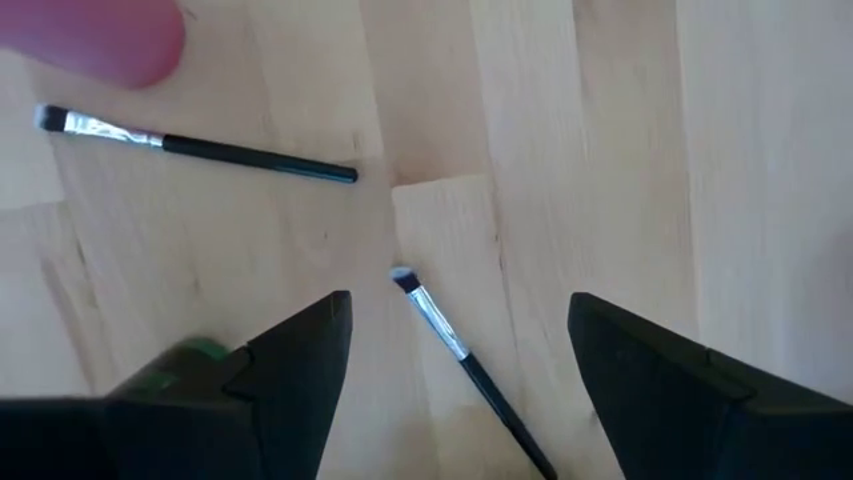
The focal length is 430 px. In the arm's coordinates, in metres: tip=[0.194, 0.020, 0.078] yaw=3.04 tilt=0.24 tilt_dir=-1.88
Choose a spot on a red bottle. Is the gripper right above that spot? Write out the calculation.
Red bottle: at (111, 39)
Going straight down, the gripper lands at: (437, 250)
Gap right in the picture ~ -0.113 m
Gap up in the picture ~ 0.079 m
Picture right, in the arm's axes = (cos(yaw), sin(yaw)) = (cos(3.04), sin(3.04)) = (-0.995, 0.101)
Picture up, in the arm's axes = (-sin(yaw), cos(yaw)) = (-0.101, -0.995)
Move = gap right * picture right + gap up * picture up = -0.113 * (-0.995, 0.101) + 0.079 * (-0.101, -0.995) = (0.104, -0.090) m
Target = tip + move = (0.194, 0.020) + (0.104, -0.090) = (0.298, -0.070) m
Distance to move = sqrt(0.104**2 + (-0.090)**2) = 0.138 m
Lined up (within 0.02 m)? 0.138 >= 0.02, so no
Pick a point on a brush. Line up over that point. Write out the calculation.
Brush: at (57, 119)
Going straight down, the gripper lands at: (437, 250)
Gap right in the picture ~ -0.161 m
Gap up in the picture ~ 0.058 m
Picture right, in the arm's axes = (cos(yaw), sin(yaw)) = (cos(3.04), sin(3.04)) = (-0.995, 0.101)
Picture up, in the arm's axes = (-sin(yaw), cos(yaw)) = (-0.101, -0.995)
Move = gap right * picture right + gap up * picture up = -0.161 * (-0.995, 0.101) + 0.058 * (-0.101, -0.995) = (0.154, -0.074) m
Target = tip + move = (0.194, 0.020) + (0.154, -0.074) = (0.348, -0.054) m
Distance to move = sqrt(0.154**2 + (-0.074)**2) = 0.171 m
Lined up already (within 0.02 m)? 0.171 >= 0.02, so no
